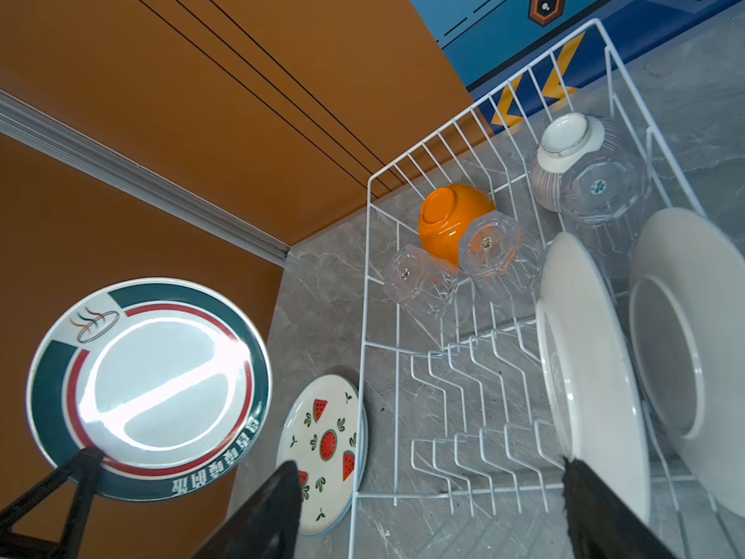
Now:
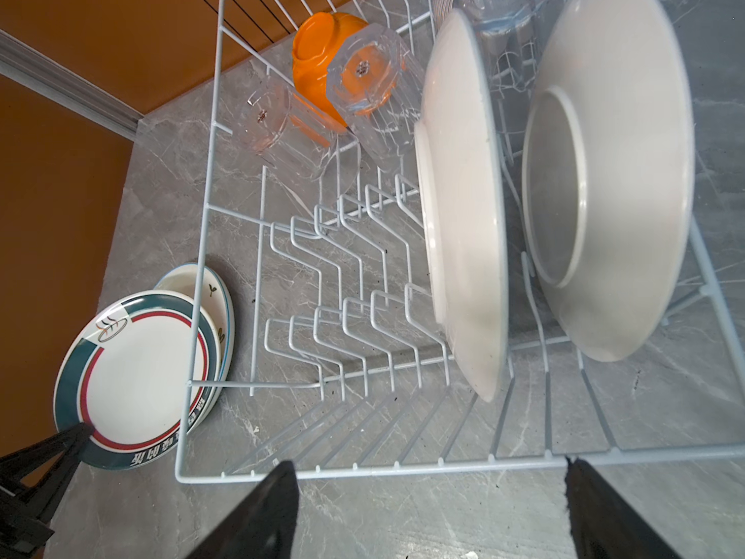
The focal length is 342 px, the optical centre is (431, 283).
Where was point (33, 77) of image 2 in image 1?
[226, 231]
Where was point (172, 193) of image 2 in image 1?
[313, 311]
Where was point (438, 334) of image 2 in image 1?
[560, 460]
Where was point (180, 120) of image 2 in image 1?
[320, 253]
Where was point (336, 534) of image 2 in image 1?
out of view
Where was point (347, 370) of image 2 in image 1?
[473, 486]
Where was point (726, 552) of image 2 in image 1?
out of view
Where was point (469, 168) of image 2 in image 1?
[609, 374]
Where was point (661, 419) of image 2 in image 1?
out of view
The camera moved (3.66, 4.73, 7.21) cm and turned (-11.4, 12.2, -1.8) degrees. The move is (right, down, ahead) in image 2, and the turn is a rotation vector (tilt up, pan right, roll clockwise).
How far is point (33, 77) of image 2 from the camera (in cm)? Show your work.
In image 1: (226, 231)
Lens distortion: small, but non-square pixels can throw off triangulation
Estimated depth ≈ 56.6 cm
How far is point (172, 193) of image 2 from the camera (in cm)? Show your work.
In image 1: (313, 311)
Lens distortion: small
Corrected for the turn = (313, 311) rotated by (11.4, -12.2, 1.8) degrees = (223, 236)
Shift in x = 223 - 172 = 51 px
Pixels from centre = 223 - 431 = -208 px
Depth = (focal length · move right - pixels from centre · move ahead) / shift = (342 · 3.66 - (-208) · 7.21) / 51 = (1251.72 - (-1499.68)) / 51 = 2751.4 / 51 = 53.9 cm
